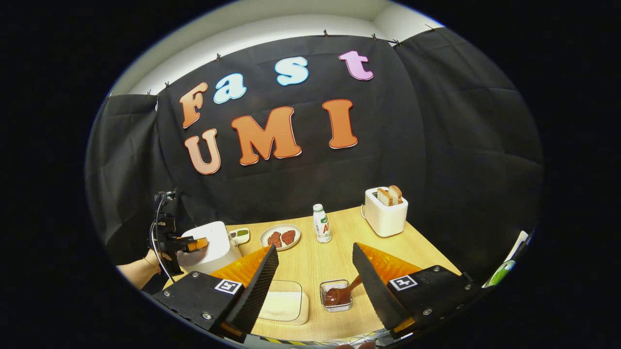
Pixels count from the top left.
Input: Compute the depth of point (342, 145) in camera coordinates. A rough figure will do.
Output: 81 centimeters
Input: Need depth of point (314, 146) from the camera. A rough figure will do.
Output: 81 centimeters
Input: Length of the straight line joining point (403, 155) and point (302, 94)? A rough figure will do.
Output: 72 centimeters
Input: What's the length of the vector from point (270, 113) to point (314, 146)? A rough figure will do.
Output: 32 centimeters
Input: If you stretched a string from point (217, 120) straight to point (248, 200), how long would it be? A rough figure will do.
Output: 60 centimeters
Input: Check whether the distance from the camera to point (248, 200) is below 39 centimeters.
Output: no
Input: How far is point (302, 94) from where the picture was taken? A rough figure will do.
Output: 72 centimeters
